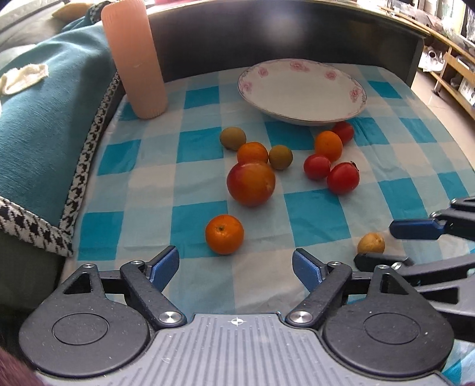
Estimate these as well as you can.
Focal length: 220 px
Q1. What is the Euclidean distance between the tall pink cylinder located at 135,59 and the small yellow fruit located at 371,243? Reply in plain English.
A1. ~0.331 metres

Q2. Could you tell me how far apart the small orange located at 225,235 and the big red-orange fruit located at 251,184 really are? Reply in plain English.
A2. roughly 0.048 metres

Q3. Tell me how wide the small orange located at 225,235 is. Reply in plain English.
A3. The small orange located at 225,235: about 0.032 metres.

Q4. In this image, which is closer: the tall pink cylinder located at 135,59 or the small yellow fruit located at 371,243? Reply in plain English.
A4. The nearer one is the small yellow fruit.

